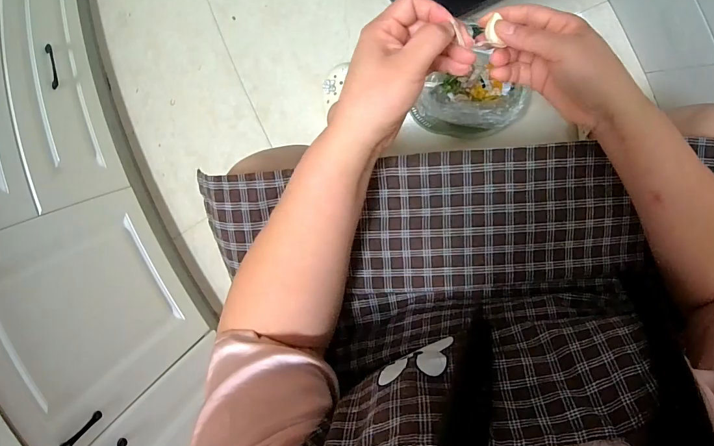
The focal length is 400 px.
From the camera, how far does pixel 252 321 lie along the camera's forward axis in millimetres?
322

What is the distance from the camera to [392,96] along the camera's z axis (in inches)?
10.06

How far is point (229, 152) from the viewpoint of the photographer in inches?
36.24

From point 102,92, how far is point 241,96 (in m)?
0.585

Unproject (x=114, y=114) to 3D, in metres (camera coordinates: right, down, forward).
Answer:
(-0.755, -0.287, 1.019)

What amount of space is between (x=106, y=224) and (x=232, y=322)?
84.6 cm

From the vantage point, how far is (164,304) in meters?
0.892

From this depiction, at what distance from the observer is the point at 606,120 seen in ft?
0.794

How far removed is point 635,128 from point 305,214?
0.819 ft

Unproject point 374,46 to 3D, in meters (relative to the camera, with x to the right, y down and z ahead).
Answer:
(0.010, -0.122, 0.260)

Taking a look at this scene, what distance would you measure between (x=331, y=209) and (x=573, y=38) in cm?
21.6

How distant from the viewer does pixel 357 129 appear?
26.9 cm

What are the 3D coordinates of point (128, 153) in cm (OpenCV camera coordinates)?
(-67.5, -16.9, 101.1)

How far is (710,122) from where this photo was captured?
264mm

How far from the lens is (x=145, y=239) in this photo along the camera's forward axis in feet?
3.096

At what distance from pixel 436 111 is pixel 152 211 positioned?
0.824m

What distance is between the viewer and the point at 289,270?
0.306 meters
